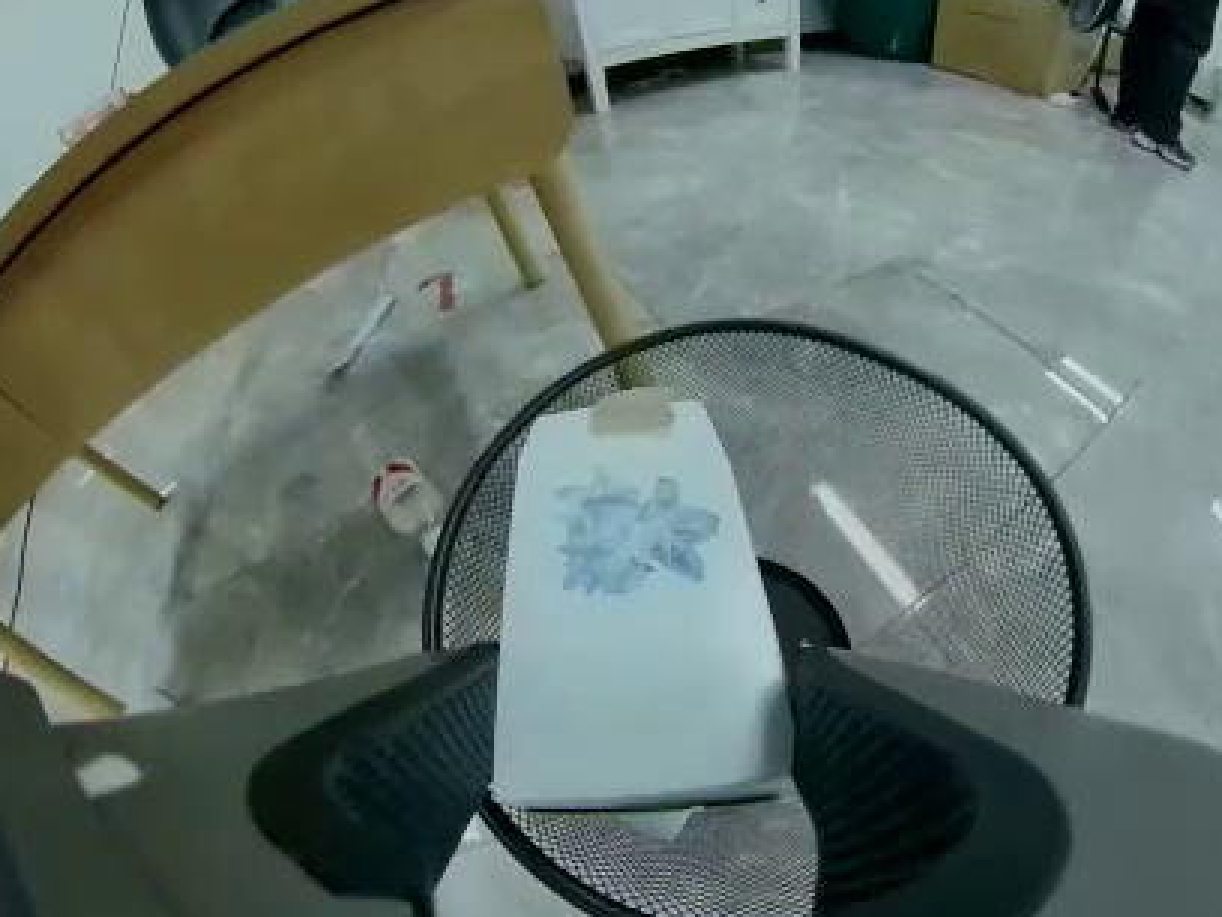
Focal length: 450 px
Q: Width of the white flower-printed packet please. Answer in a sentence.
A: The real-world width of the white flower-printed packet is close to 61 millimeters.
